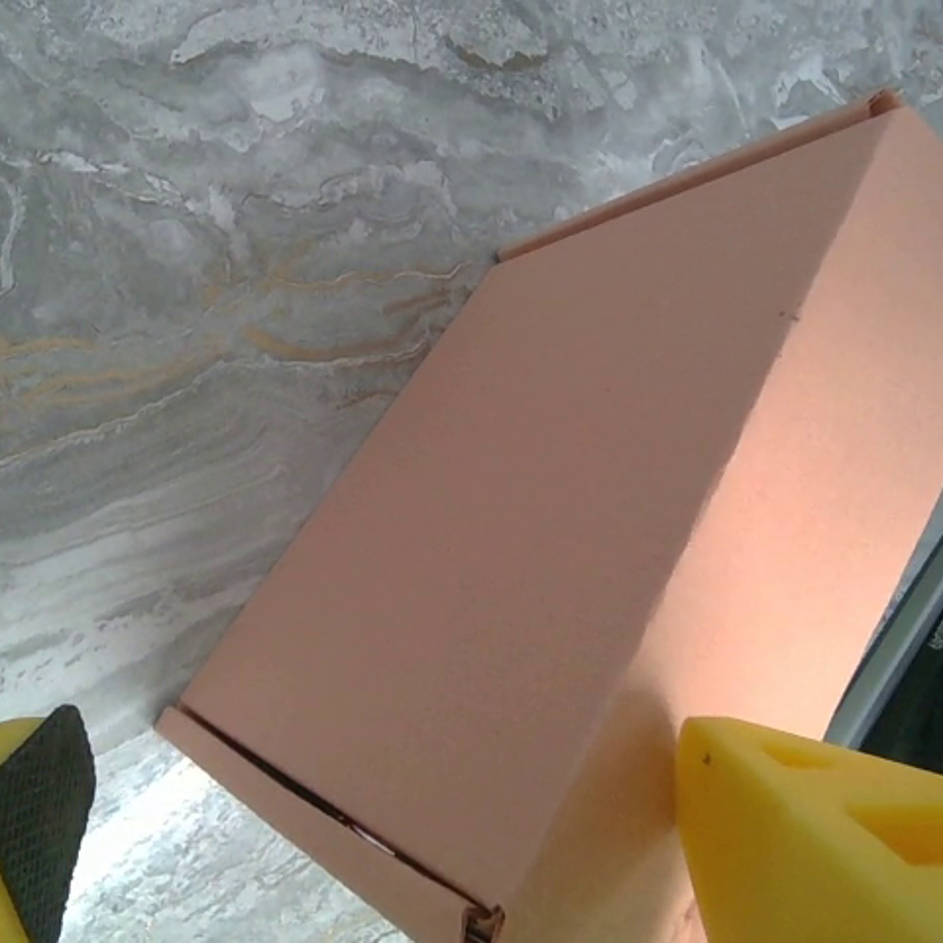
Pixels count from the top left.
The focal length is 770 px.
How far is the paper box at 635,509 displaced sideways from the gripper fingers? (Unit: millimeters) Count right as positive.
36
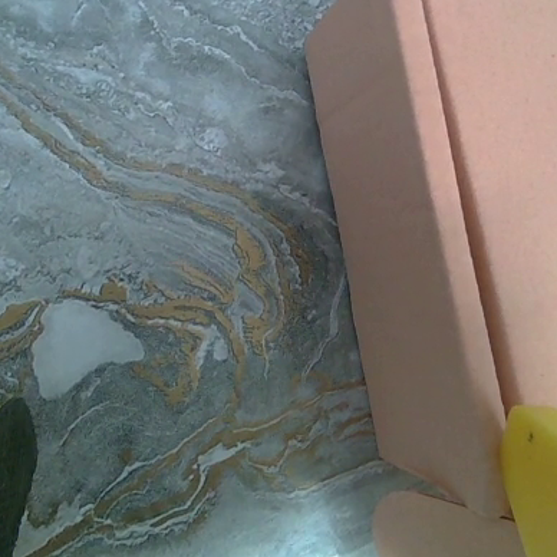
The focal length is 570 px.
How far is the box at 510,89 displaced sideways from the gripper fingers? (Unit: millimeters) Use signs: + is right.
46
